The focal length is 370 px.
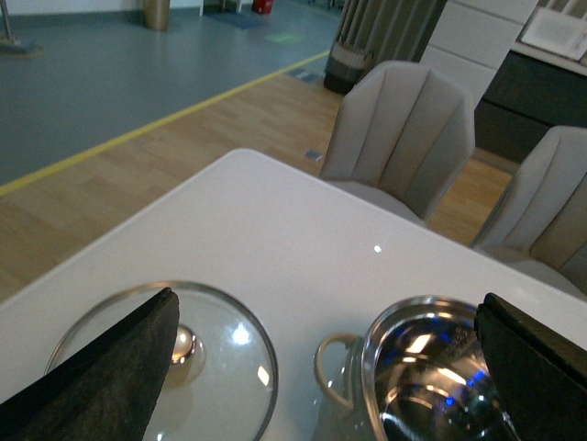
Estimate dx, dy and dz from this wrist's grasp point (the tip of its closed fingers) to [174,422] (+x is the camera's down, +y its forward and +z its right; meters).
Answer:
(0.174, 0.260, -0.126)

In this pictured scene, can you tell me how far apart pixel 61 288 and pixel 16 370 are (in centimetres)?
11.0

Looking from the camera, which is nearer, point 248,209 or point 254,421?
point 254,421

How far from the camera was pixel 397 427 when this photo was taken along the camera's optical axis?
36.8 centimetres

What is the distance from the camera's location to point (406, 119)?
1325 millimetres

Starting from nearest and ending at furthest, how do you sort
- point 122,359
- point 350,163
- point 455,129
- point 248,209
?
point 122,359 < point 248,209 < point 455,129 < point 350,163

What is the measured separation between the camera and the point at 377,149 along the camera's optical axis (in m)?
1.39

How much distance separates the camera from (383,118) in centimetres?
133.2

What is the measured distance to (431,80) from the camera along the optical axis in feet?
4.09

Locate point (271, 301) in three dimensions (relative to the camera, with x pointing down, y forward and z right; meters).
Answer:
(0.108, 0.519, -0.029)

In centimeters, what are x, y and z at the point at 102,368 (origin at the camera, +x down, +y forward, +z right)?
(2.7, 6.8, -3.6)

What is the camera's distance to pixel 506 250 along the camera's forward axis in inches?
51.93

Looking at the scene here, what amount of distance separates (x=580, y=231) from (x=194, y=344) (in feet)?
4.46

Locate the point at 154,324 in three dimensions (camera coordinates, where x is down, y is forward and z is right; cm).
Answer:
(2.3, 8.5, -3.2)

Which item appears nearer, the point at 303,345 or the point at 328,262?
the point at 303,345

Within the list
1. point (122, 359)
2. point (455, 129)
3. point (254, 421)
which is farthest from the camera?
point (455, 129)

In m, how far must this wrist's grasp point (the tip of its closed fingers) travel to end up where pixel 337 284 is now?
0.49

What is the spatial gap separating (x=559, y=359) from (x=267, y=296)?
46.7 cm

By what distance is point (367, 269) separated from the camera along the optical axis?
626 millimetres

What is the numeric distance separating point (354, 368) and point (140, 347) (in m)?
0.27

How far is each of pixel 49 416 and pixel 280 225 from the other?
1.982 ft

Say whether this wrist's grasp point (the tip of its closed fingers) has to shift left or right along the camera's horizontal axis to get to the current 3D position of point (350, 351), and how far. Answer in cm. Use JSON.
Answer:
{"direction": "right", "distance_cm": 4.4}

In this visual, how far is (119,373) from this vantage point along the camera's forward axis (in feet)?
0.24

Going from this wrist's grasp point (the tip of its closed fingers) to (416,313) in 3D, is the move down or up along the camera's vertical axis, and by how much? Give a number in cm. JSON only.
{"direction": "down", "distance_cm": 6.7}

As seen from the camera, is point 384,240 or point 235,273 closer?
point 235,273

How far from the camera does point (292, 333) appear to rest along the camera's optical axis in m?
0.48

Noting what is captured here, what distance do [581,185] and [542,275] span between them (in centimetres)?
32.1
